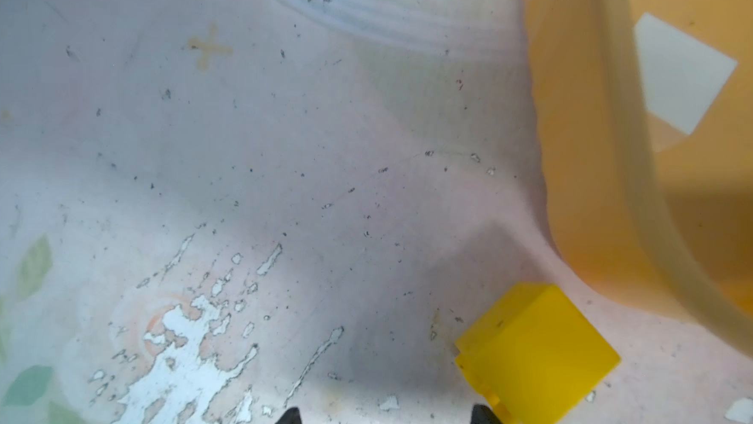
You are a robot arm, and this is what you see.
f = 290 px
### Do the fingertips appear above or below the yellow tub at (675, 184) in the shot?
Below.

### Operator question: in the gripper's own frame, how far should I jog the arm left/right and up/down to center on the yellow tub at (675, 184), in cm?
12.4 centimeters right, 5.6 centimeters up.

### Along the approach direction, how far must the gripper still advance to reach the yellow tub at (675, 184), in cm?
5.8 centimeters.

